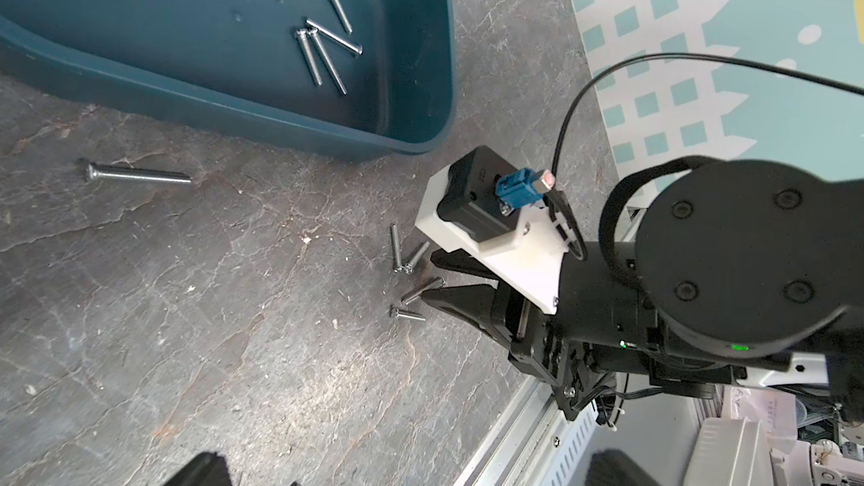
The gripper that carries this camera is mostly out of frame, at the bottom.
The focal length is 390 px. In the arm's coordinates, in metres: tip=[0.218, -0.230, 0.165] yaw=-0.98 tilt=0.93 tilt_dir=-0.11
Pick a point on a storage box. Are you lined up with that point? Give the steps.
Storage box: pixel (211, 93)
Where the gripper would land if it went straight down: (215, 401)
Error right in the image ~ -0.032 m
Error up in the image ~ 0.120 m
Image right, in the arm's axes = (cos(yaw), sin(yaw)) = (cos(-0.98), sin(-0.98)) = (0.557, -0.830)
Image up, in the arm's axes = (-sin(yaw), cos(yaw)) = (0.830, 0.557)
Move = error right * image right + error up * image up = -0.032 * (0.557, -0.830) + 0.120 * (0.830, 0.557) = (0.082, 0.093) m
Goal = tip + move = (0.218, -0.230) + (0.082, 0.093) = (0.300, -0.137) m
Distance to move = sqrt(0.082**2 + 0.093**2) = 0.124 m
Lined up (within 0.02 m)? 0.124 >= 0.02, so no
